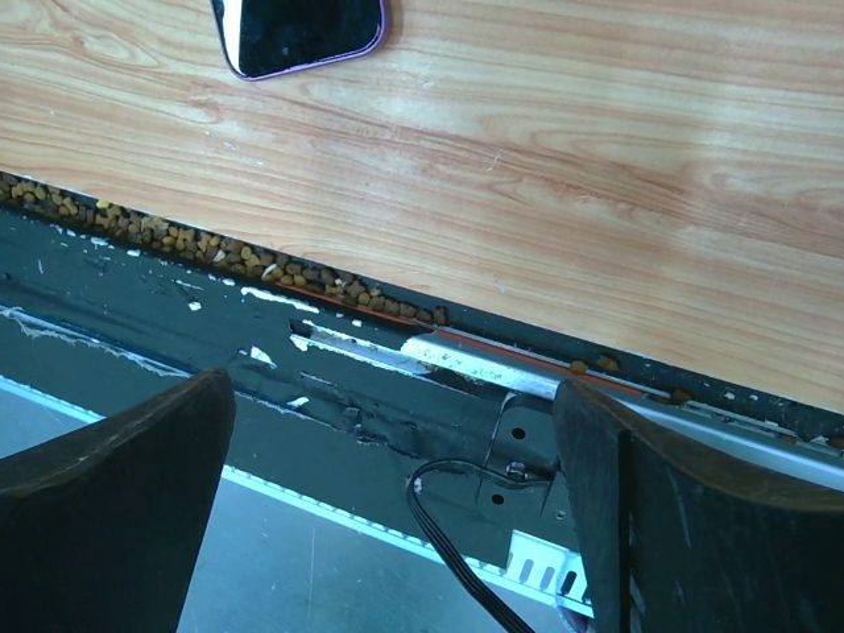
> am i left of the phone at (x=285, y=36)
(yes/no)
No.
> In the direction the gripper is pointing, how far off is the phone at (x=285, y=36)? (Unit: cm) Reply in plain English.
Only counting the approach direction, the phone at (x=285, y=36) is forward of the fingertip plane by 13.9cm.
